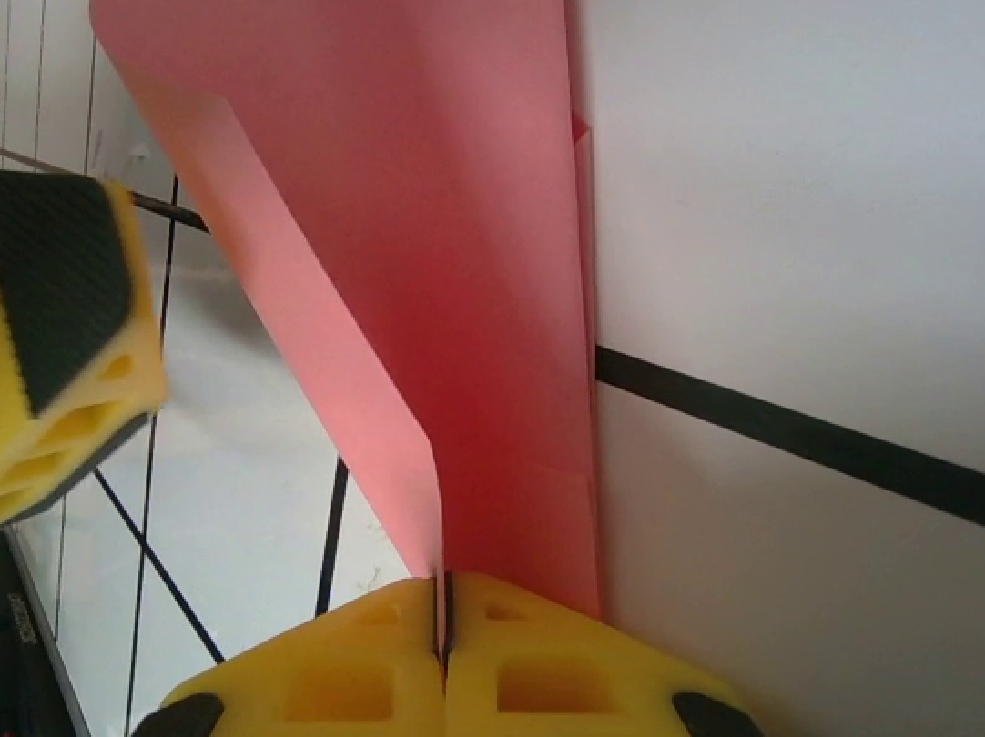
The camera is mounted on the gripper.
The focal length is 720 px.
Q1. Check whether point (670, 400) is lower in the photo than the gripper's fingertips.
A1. No.

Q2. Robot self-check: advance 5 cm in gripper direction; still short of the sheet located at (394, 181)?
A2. No.

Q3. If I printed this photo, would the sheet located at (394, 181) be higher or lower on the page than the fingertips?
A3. Higher.

